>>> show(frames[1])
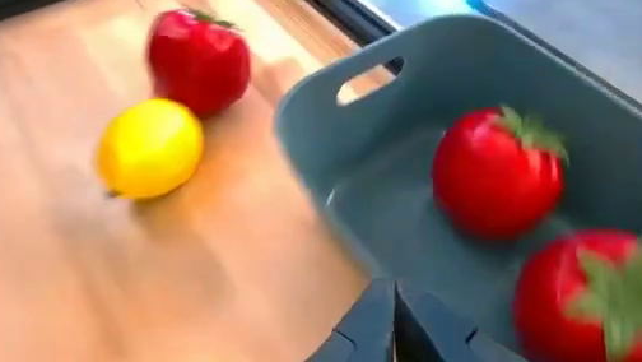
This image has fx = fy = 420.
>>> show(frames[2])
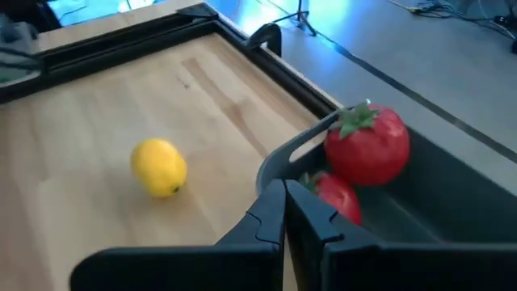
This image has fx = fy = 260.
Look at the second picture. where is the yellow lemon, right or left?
left

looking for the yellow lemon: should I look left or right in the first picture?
left

